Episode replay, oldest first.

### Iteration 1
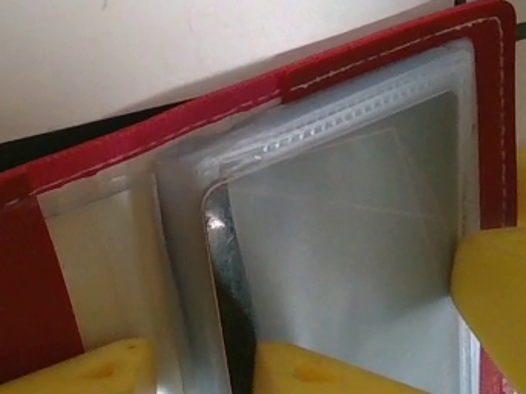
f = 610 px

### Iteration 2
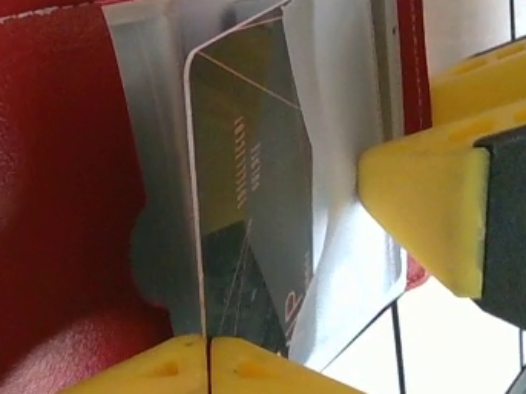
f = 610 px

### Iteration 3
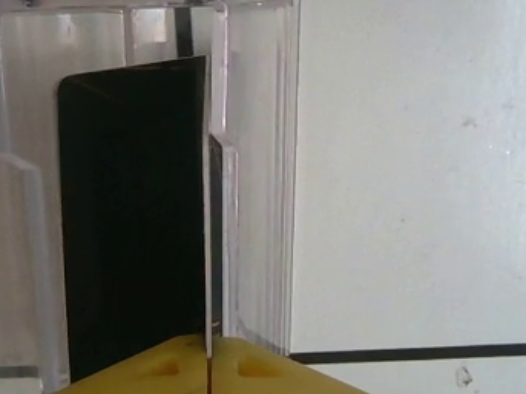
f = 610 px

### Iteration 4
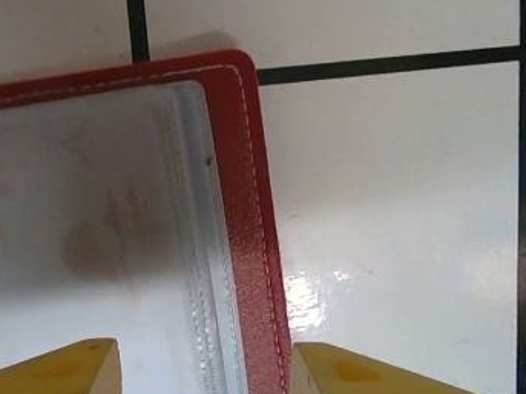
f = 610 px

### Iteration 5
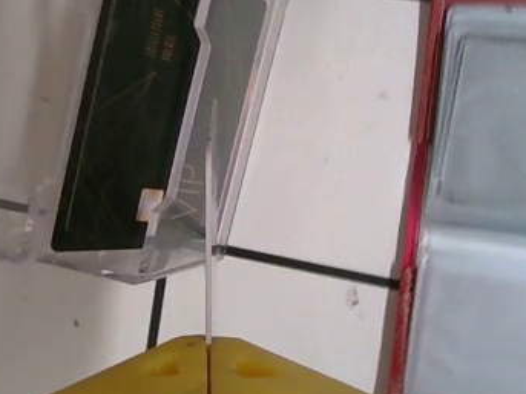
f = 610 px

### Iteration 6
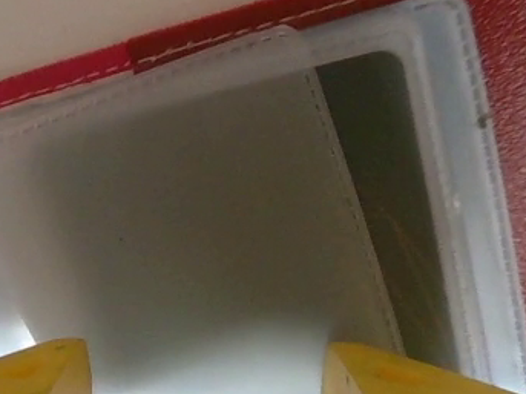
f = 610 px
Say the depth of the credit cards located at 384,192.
8.9 cm.

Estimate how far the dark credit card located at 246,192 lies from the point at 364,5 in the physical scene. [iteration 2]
6.4 cm.

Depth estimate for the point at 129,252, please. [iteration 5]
20.3 cm.

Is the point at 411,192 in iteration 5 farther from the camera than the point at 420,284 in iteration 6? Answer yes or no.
Yes.

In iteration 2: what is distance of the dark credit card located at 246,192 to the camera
10.5 cm.

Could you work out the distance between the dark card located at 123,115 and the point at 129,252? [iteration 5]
4.9 cm.

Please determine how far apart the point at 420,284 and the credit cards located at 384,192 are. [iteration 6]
1.6 cm.

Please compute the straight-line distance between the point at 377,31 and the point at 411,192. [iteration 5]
5.6 cm.

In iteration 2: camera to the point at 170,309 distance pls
12.3 cm.

